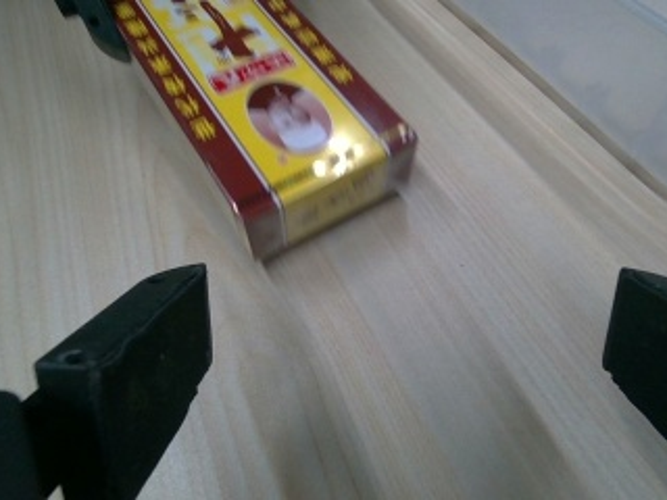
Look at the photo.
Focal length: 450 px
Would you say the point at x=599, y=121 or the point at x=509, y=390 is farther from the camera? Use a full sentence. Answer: For the point at x=599, y=121 versus the point at x=509, y=390, the deeper object is the point at x=599, y=121.
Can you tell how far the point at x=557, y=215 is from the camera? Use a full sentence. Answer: The distance from the camera to the point at x=557, y=215 is 14.8 cm.
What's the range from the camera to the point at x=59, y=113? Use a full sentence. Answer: The point at x=59, y=113 appears at a camera distance of 19.9 cm.
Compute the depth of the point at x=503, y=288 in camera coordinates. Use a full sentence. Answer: Relative to the camera, the point at x=503, y=288 sits at a depth of 13.5 cm.
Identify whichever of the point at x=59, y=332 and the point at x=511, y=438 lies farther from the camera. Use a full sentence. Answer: Of the point at x=59, y=332 and the point at x=511, y=438, the one farther from the camera is the point at x=59, y=332.
